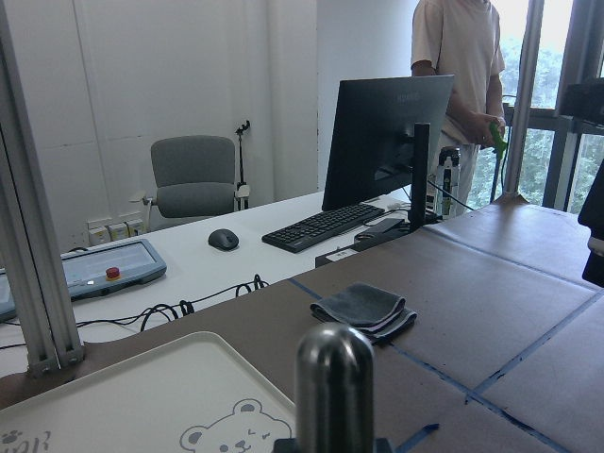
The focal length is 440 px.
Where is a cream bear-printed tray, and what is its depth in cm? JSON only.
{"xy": [142, 397], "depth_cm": 54.9}
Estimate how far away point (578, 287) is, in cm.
79.1
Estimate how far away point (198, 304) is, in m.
0.943
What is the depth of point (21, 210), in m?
0.520
